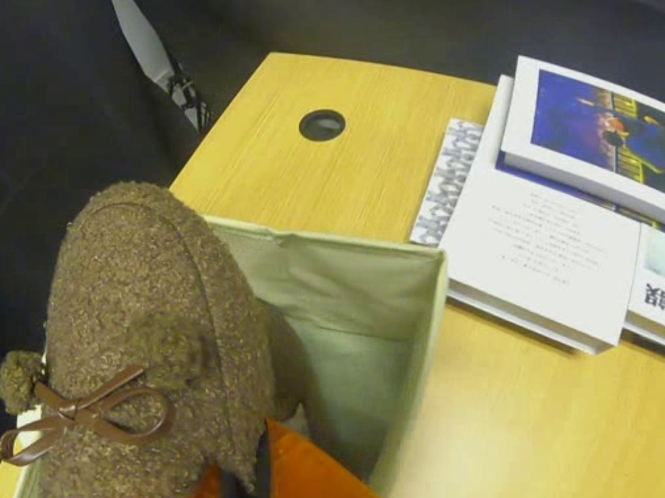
How far back from the lens is the point at [255, 160]? Give it in m.
about 0.517m
camera to the point at [64, 74] longer than camera to the point at [238, 167]?
yep
How far does the point at [525, 22] lie from the point of view of this shot? Give it in m.
about 0.460m
Distance of the point at [573, 379] relative to the point at [525, 22]? Give it in m.
about 0.490m
Say the depth of the point at [621, 270]. Give it in m.
about 0.302m
So how far away from us is the point at [287, 342] in this picture? Give it in m.
about 0.359m
Estimate how far the point at [238, 167] lies from the point at [255, 160] in the physical scene. Give it in m.
about 0.023m
